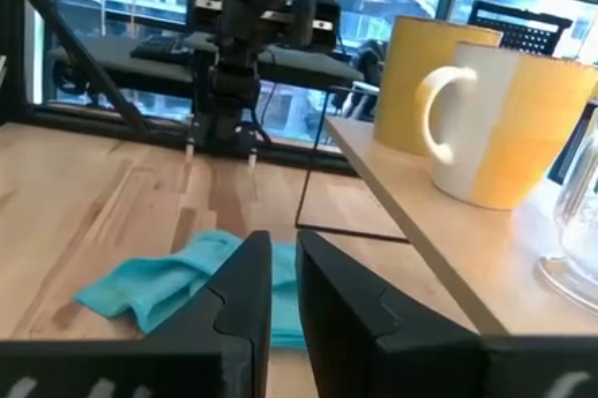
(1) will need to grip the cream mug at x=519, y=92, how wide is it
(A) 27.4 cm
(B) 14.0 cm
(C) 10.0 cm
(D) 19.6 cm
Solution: (C)
